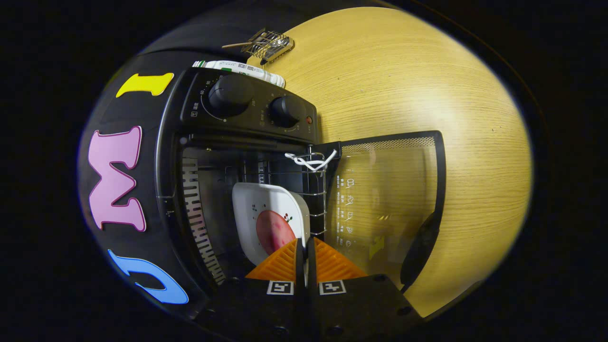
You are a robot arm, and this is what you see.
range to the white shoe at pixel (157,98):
No white shoe in view
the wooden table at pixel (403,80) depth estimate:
141 millimeters
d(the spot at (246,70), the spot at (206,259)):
342 millimeters
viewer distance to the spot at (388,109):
167 millimeters
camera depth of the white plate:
198 millimeters
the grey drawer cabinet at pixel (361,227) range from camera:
Not in the image
